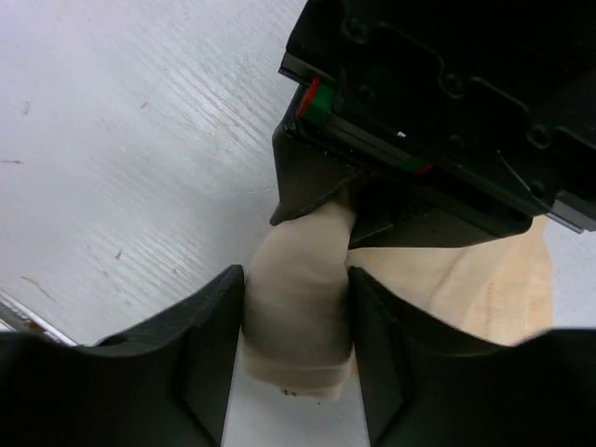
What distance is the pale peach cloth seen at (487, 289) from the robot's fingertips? 10.4 cm
